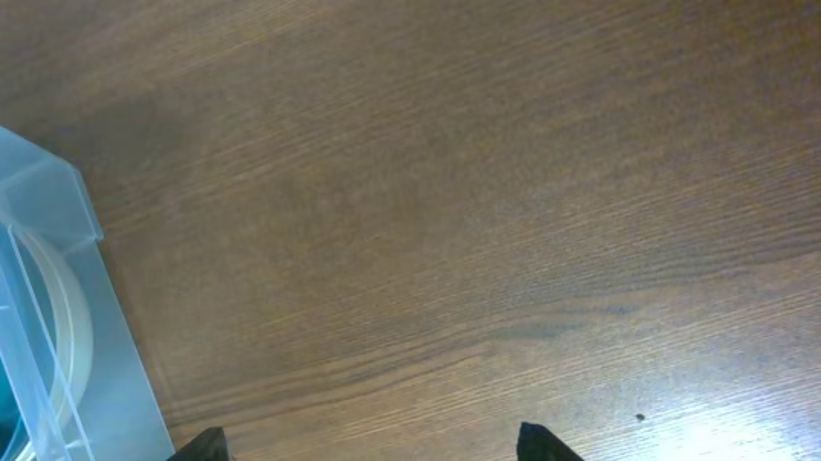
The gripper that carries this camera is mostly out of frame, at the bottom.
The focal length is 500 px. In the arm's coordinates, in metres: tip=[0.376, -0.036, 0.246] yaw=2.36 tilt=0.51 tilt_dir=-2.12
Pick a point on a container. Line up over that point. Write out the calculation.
Container: at (8, 188)
Where the gripper would land: (410, 347)
Gap right in the picture ≈ -0.239 m
Gap up in the picture ≈ 0.098 m
Picture right, in the arm's axes = (cos(yaw), sin(yaw)) = (cos(2.36), sin(2.36)) = (-0.710, 0.704)
Picture up, in the arm's axes = (-sin(yaw), cos(yaw)) = (-0.704, -0.710)
Move = gap right * picture right + gap up * picture up = -0.239 * (-0.710, 0.704) + 0.098 * (-0.704, -0.710) = (0.101, -0.238) m
New position = tip + move = (0.376, -0.036) + (0.101, -0.238) = (0.477, -0.274) m
Length of the move = sqrt(0.101^2 + (-0.238)^2) = 0.259 m
Lined up before moving (within 0.02 m)? 0.259 >= 0.02, so no
